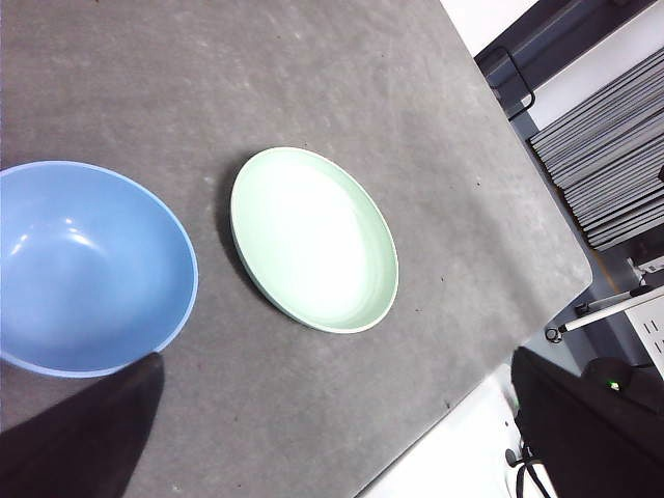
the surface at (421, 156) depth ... 70.5 centimetres
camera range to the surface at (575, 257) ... 91.8 centimetres
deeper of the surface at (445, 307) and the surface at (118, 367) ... the surface at (445, 307)
